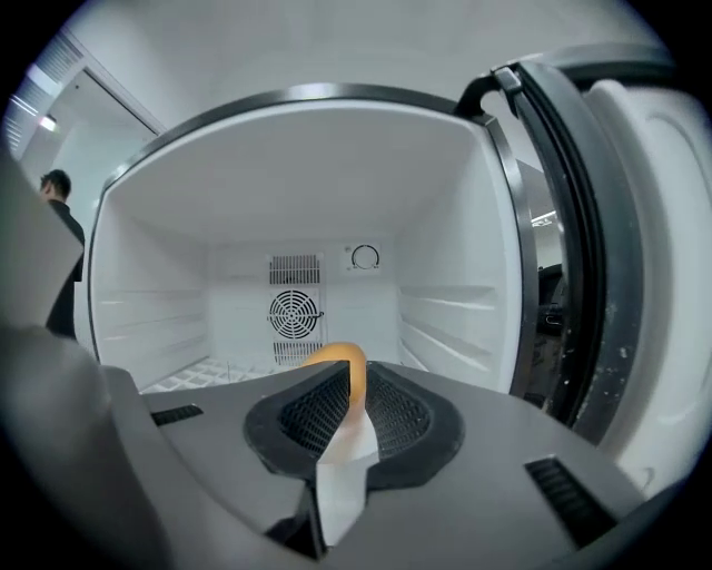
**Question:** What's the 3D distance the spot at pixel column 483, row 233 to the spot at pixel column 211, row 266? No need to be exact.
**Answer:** 16 inches.

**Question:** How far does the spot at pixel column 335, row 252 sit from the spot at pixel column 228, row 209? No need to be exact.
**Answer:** 7 inches.

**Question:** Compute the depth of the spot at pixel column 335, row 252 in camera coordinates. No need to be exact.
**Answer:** 11 inches.

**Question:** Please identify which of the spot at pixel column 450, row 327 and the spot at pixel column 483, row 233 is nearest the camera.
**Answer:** The spot at pixel column 483, row 233.

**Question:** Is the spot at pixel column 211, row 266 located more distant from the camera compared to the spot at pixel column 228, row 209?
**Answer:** Yes.

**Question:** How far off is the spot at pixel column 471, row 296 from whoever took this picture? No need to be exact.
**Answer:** 4 inches.

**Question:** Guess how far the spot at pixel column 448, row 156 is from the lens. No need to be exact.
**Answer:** 4 inches.

